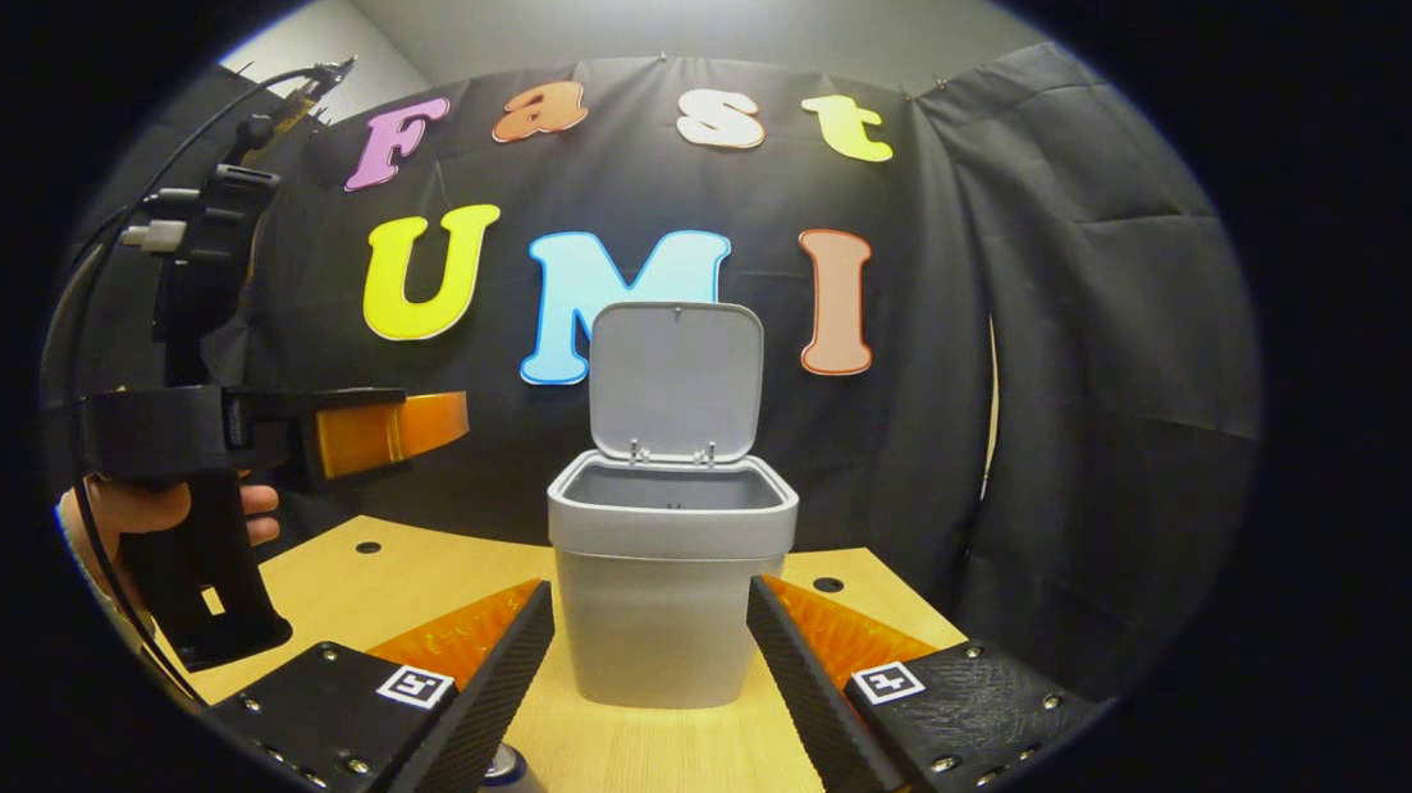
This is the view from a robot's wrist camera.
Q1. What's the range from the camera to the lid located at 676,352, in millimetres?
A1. Approximately 437 mm.

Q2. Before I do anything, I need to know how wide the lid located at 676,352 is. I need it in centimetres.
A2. Maybe 19.1 cm.

